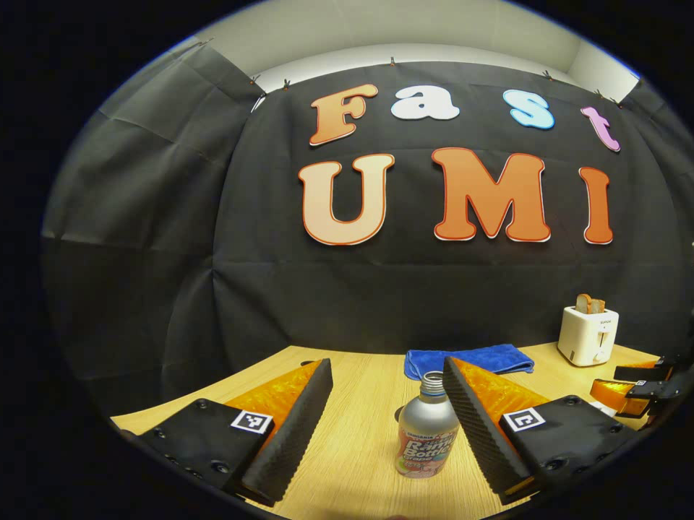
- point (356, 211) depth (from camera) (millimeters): 655
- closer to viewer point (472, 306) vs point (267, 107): point (472, 306)
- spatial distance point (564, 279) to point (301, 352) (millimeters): 863
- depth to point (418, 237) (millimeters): 599
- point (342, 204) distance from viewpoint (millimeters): 667
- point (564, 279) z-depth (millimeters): 460
